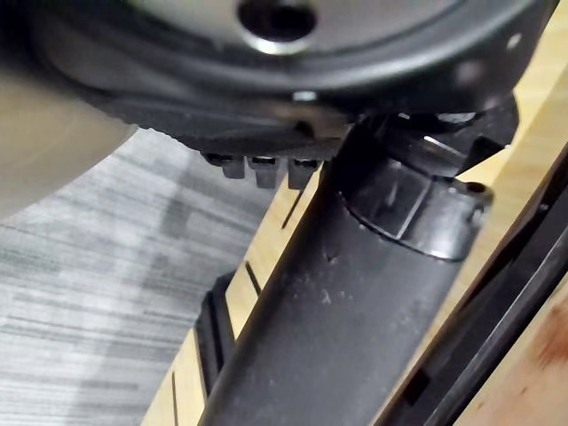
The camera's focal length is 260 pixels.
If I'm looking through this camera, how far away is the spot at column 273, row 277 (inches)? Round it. 3 inches.
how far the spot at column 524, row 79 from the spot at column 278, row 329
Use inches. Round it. 12 inches.
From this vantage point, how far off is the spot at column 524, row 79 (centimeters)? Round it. 23 centimeters.
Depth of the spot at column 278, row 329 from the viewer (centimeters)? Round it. 6 centimeters.
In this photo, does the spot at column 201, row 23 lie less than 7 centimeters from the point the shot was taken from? Yes.
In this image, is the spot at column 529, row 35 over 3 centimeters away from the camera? Yes.
